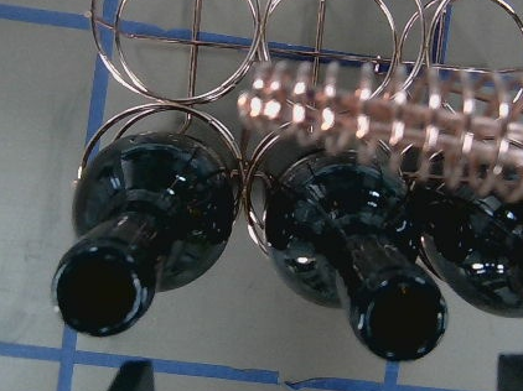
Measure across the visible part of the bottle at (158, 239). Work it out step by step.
Physical span ~ 6.6 cm
Edges: (73, 218), (220, 255)
Span in pixels = sqrt((220 - 73)**2 + (255 - 218)**2) = 152 px
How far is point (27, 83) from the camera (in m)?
0.40
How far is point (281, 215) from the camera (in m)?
0.26
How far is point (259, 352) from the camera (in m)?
0.42
